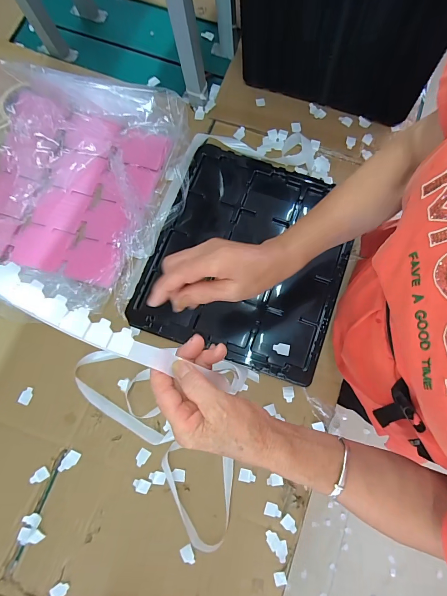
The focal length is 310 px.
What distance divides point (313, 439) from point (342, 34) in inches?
25.19

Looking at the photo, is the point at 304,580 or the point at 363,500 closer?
the point at 363,500

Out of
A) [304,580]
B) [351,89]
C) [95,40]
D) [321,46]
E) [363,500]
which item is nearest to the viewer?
[363,500]

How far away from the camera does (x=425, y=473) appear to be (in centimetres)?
29.1

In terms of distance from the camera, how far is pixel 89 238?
2.022 ft

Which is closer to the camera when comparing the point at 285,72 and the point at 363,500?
the point at 363,500

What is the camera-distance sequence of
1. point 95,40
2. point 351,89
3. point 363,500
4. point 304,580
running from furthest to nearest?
point 304,580 > point 95,40 > point 351,89 > point 363,500

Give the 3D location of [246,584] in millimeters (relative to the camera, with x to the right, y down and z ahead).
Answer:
(40, 433, 468)

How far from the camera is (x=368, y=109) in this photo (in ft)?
2.21

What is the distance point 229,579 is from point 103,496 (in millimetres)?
232

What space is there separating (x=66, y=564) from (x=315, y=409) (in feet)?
1.48

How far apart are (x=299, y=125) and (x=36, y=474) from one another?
774mm

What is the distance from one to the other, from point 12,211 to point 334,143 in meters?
0.63

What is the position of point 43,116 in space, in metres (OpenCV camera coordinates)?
(-0.327, -0.338, 0.638)

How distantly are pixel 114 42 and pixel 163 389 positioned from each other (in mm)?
792

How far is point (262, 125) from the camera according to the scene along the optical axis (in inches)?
24.78

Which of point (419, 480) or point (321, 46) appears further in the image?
point (321, 46)

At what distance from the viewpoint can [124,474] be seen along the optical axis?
1.725ft

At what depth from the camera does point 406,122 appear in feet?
1.99

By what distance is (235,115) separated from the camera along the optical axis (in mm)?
637

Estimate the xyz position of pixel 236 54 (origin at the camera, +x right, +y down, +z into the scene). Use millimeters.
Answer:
(36, -521, 677)

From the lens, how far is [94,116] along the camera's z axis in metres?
0.64

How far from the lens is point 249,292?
324 mm
